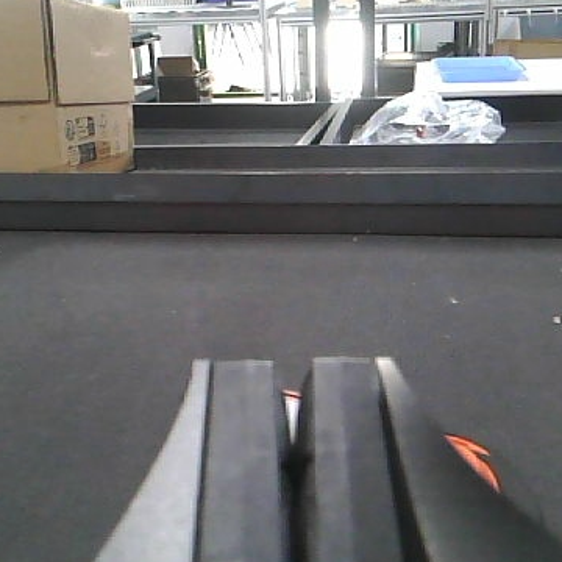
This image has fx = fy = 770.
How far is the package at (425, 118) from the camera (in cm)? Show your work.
Real size ≈ 27.7 cm
Endpoints: (370, 118), (500, 118)
Size in pixels = 500 − 370 = 130 px
Depth = focal length × real size / size in pixels = 770 × 27.7 / 130 = 164.1 cm
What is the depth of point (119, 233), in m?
0.98
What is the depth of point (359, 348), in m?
0.67
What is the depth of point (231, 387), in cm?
10.4
